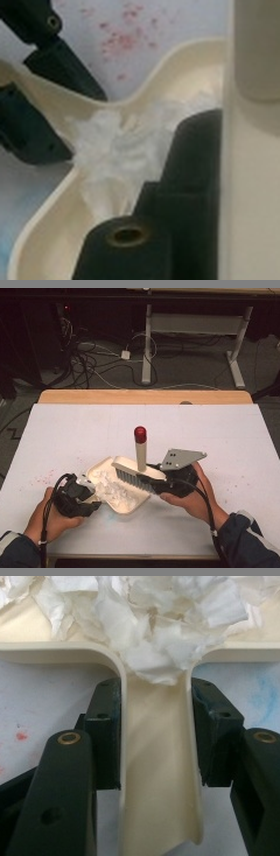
In the actual world, pixel (x=20, y=75) is how far from pixel (x=149, y=25)? -> Roughly 10.9 cm in a straight line.
Find the distance between pixel (x=149, y=25) and the camera. -> I'd say 32.3 cm.
How far from the camera would you say pixel (x=194, y=171) is? -> Approximately 8.6 cm.
